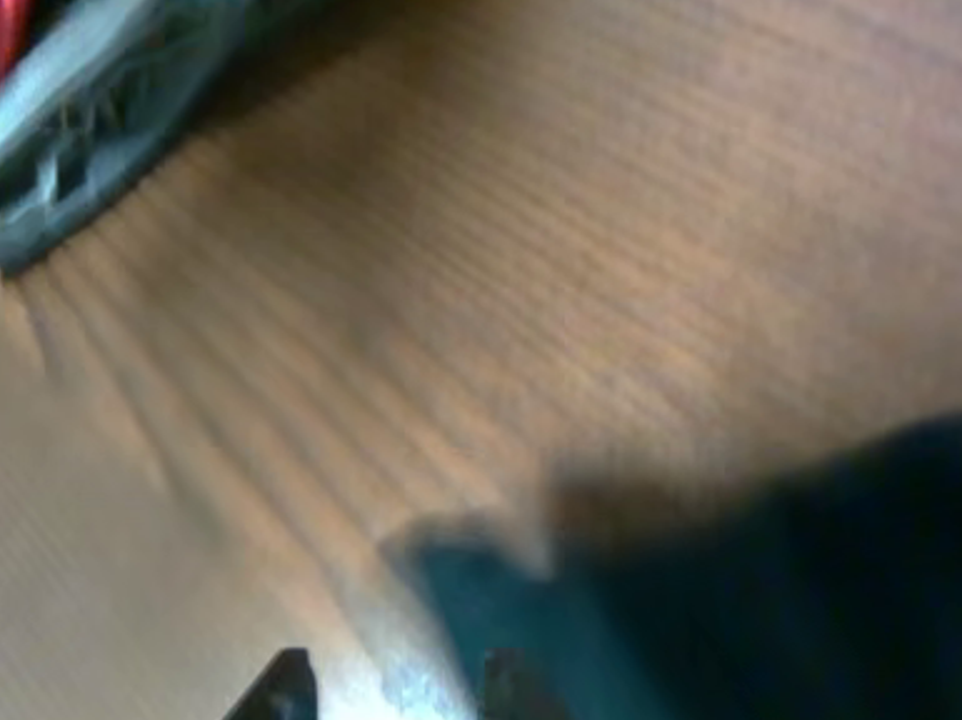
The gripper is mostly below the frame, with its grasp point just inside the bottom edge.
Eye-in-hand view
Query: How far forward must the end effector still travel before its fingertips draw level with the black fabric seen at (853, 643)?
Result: About 5.8 centimetres.
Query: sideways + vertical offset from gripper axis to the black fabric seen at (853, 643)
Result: 9.2 centimetres to the right, 3.9 centimetres down.
